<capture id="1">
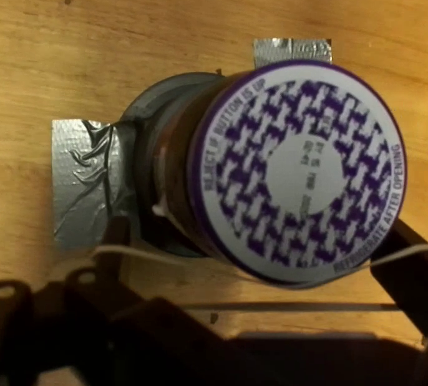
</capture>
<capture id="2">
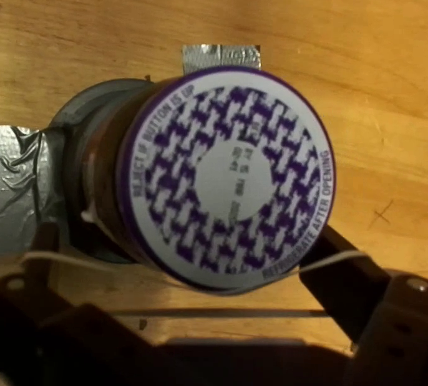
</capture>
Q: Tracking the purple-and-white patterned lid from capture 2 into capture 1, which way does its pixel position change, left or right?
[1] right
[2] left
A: 1
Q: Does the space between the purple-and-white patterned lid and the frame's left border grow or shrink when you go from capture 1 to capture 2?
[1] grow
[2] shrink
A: 2
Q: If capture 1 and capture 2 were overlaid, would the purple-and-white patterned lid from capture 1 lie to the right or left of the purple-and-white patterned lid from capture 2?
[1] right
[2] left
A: 1
